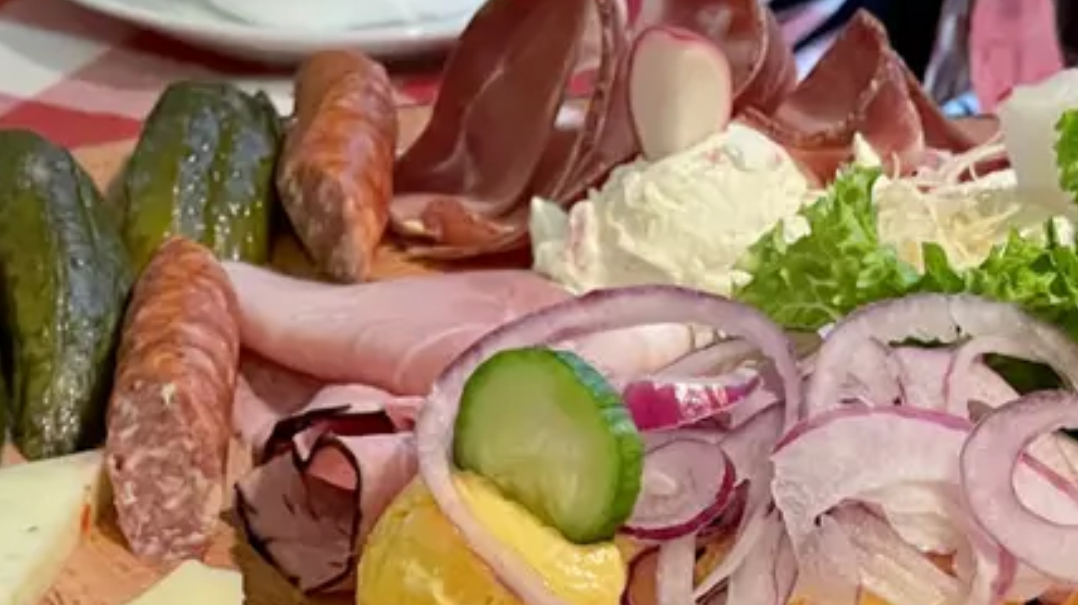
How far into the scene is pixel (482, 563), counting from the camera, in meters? Estimated at 0.512 meters.
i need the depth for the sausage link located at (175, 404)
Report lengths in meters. It's 0.585 meters away.
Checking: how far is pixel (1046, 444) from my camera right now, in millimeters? The camera is 523 millimeters from pixel (1046, 444).
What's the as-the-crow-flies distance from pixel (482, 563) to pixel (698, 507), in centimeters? Roughly 4.6 centimeters.
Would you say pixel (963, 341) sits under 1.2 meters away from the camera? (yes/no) Yes.
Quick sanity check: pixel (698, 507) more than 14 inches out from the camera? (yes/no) Yes.
